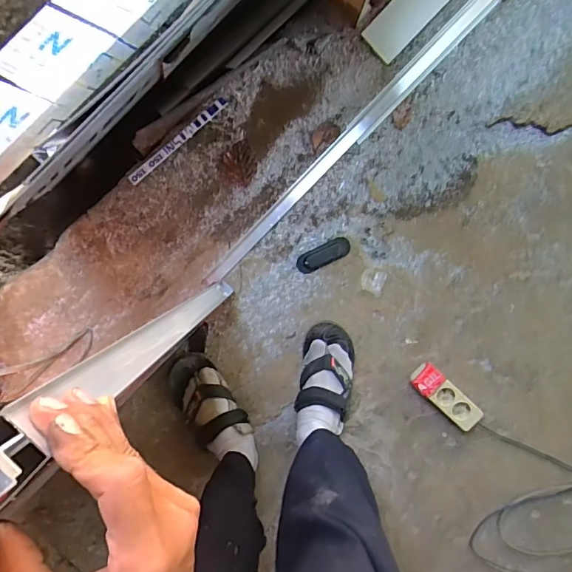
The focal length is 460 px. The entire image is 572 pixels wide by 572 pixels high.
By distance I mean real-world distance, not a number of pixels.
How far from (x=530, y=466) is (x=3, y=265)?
1.257 meters

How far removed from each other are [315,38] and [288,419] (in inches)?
30.44

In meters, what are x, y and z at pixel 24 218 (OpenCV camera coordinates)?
(-0.597, -0.154, 1.045)

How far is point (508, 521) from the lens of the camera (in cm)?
105.6

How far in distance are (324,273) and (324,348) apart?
0.153m

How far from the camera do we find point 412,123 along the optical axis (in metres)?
0.887

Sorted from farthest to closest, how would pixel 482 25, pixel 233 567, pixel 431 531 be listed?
pixel 431 531 > pixel 482 25 > pixel 233 567

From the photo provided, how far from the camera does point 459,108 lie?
88.3 cm

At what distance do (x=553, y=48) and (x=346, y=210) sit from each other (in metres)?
0.486

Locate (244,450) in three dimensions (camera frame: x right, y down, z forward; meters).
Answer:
(-0.083, 0.328, 0.914)

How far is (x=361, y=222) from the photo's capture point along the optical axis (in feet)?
3.051

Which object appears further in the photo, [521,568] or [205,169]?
[521,568]

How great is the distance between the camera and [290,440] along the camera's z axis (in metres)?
1.013

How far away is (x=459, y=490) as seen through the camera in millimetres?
1010

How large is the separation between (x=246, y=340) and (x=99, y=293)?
313 millimetres

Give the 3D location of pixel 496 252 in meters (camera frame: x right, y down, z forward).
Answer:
(0.432, -0.069, 0.942)

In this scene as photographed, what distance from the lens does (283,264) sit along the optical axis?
93.8 centimetres

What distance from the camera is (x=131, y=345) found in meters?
0.391

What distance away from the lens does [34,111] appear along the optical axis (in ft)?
2.716

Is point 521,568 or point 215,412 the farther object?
point 521,568

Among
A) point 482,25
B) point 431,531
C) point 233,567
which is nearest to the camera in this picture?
point 233,567

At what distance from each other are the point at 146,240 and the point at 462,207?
2.097 feet

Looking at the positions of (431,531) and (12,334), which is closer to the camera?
(12,334)
